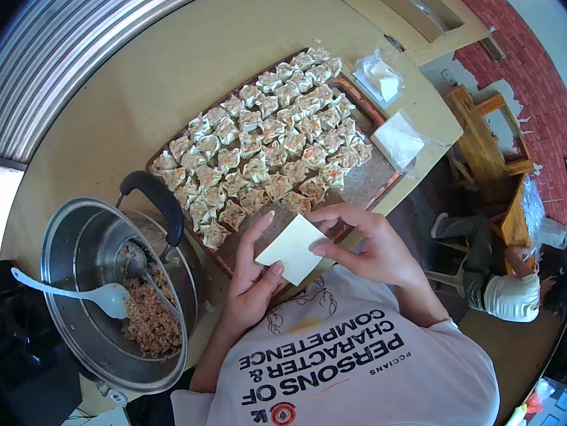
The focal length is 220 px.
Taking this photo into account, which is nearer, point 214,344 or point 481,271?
point 214,344

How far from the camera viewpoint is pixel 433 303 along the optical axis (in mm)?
259

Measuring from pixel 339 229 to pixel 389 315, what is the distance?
146 mm

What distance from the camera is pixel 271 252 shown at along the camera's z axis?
0.26 m

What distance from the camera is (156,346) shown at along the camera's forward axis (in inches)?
10.45

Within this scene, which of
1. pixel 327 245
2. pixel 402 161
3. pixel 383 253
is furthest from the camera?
pixel 402 161

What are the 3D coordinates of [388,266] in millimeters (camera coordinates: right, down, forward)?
(117, 60, 225)

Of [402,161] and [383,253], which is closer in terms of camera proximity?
[383,253]

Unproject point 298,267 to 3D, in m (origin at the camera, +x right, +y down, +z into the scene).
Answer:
(0.019, 0.069, 0.279)

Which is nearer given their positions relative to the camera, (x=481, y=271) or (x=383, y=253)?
(x=383, y=253)

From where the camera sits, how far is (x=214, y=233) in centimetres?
29.6

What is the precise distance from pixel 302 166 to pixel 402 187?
186mm

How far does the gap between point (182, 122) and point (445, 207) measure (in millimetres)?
1811

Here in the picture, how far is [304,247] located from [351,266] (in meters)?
0.06

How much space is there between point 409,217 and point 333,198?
1.41 m

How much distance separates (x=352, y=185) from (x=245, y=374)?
0.31m

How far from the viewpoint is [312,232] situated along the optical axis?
0.26 metres

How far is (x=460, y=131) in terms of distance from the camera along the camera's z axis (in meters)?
0.38

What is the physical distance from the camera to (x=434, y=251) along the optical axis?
1452 mm

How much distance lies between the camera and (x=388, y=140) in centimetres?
31.5

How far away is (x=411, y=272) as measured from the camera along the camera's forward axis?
0.23m

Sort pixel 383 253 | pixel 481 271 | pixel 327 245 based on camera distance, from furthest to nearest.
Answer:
1. pixel 481 271
2. pixel 327 245
3. pixel 383 253

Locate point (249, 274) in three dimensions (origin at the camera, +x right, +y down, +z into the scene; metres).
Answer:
(-0.042, 0.073, 0.259)
